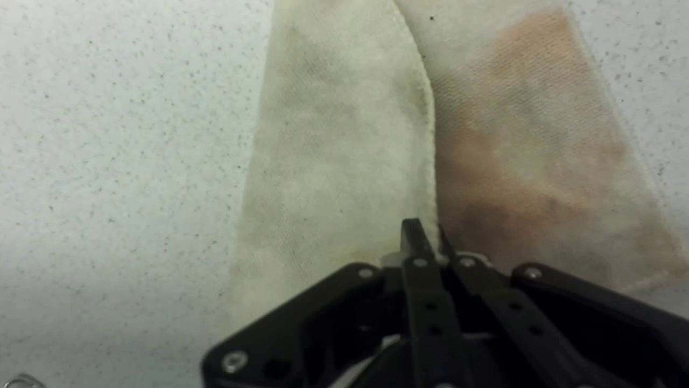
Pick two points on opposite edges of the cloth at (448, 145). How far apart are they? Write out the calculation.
Real span: about 20.3 cm
Edge pixels: (250, 165), (623, 128)
Span in the image = sqrt((623 - 250)^2 + (165 - 128)^2) = 375 px
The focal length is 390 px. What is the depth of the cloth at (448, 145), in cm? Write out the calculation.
Distance from the camera = focal length * real span / span in the image = 390 * 20.3 / 375 = 21.1 cm
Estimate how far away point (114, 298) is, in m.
0.266
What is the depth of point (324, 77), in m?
0.213
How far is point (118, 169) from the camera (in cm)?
24.2
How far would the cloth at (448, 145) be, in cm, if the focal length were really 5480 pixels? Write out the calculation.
Distance from the camera = focal length * real span / span in the image = 5480 * 20.3 / 375 = 296.7 cm
